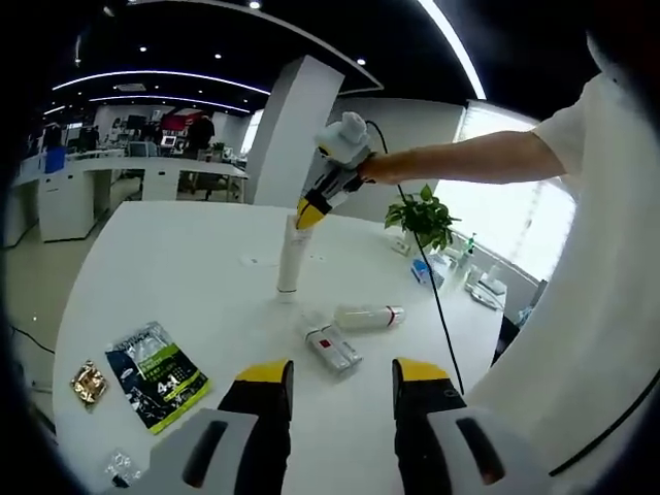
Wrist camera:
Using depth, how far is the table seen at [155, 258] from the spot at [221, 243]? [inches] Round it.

about 8 inches

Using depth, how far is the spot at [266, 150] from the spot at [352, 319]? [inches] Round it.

about 102 inches

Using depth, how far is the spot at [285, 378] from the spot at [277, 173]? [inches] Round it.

about 112 inches

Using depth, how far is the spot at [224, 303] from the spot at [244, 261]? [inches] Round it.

about 7 inches

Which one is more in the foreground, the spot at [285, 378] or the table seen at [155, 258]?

the spot at [285, 378]

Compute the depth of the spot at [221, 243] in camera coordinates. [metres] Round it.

about 0.56 metres

